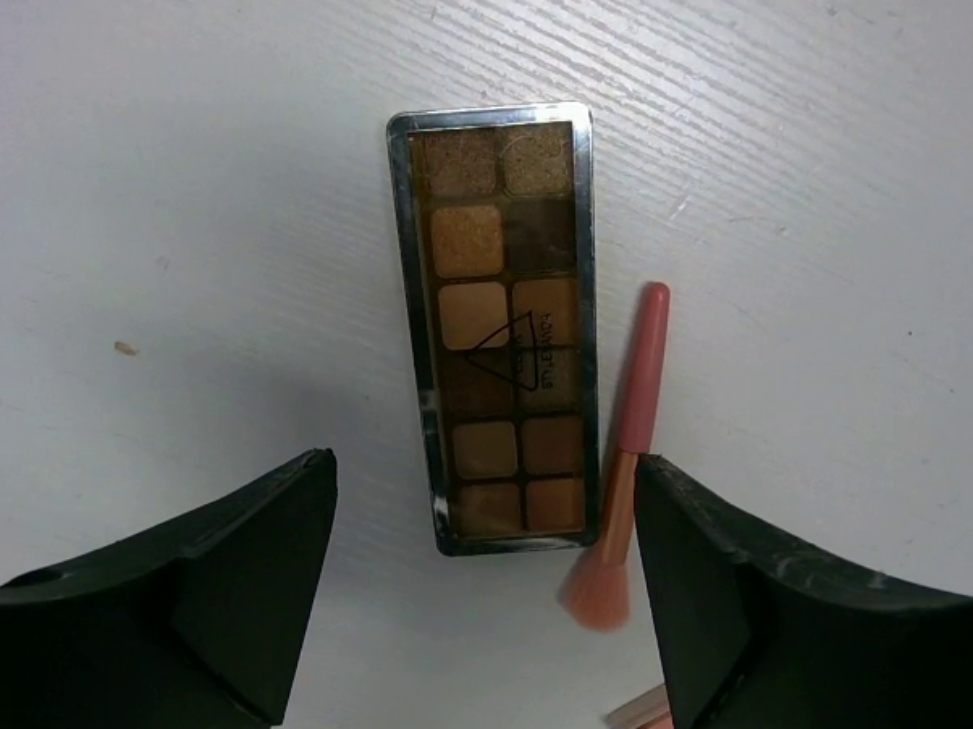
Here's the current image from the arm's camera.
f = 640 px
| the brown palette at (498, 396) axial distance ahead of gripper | 4 cm. |
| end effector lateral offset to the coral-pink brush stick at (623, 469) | 4 cm right. |
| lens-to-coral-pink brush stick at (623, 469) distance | 20 cm. |
